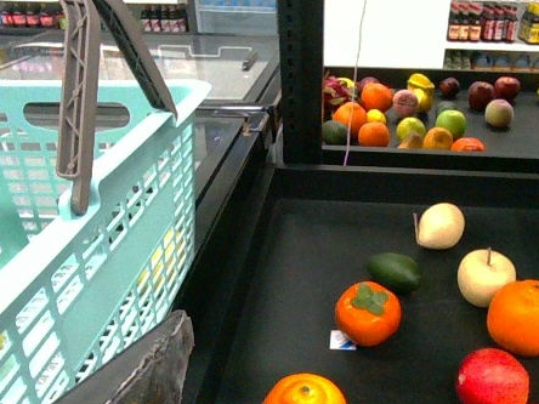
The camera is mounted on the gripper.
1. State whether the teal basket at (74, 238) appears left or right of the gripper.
left
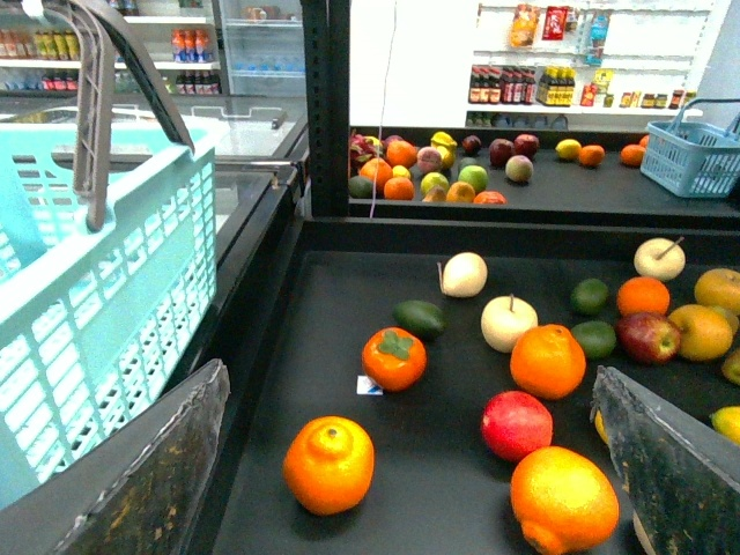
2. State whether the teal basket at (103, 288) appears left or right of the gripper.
left
